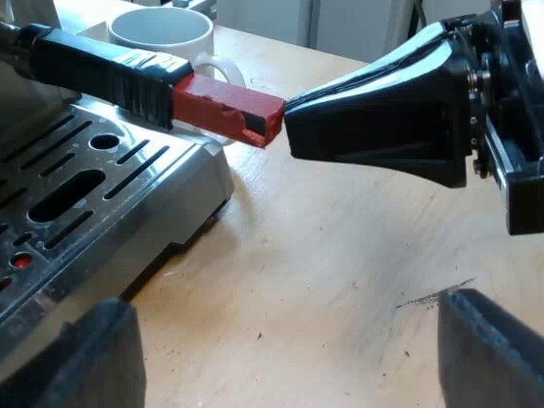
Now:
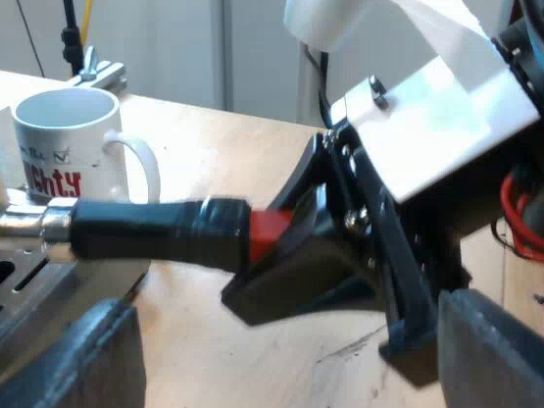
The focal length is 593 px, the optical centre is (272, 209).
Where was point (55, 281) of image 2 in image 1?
[143, 194]
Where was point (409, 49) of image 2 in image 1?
hidden
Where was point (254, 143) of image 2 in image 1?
hidden
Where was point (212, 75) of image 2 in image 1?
[297, 17]
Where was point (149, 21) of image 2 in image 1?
out of view
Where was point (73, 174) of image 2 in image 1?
hidden
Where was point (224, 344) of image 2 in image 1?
[302, 278]
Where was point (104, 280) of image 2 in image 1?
[189, 200]
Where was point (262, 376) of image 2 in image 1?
[339, 313]
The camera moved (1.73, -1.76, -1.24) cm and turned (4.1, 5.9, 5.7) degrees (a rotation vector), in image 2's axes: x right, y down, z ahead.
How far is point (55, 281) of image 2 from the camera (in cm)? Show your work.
Same point in image 1: (143, 194)
Lens distortion: small
Without the rotation = (143, 194) rotated by (-4.1, -5.9, -5.7) degrees = (78, 253)
Parallax in y = 253 − 281 = -28 px
Pixels from centre = 253 − 209 = 44 px
Depth = (focal length × move down − pixels from centre × move ahead) / parallax = (593 × (-1.76) − 44 × (-1.24)) / (-28) = (-1043.68 − (-54.56)) / (-28) = -989.12 / (-28) = 35.3 cm
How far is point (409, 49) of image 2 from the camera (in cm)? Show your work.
Same point in image 1: hidden, so can't triangulate
Depth ≈ 121.6 cm
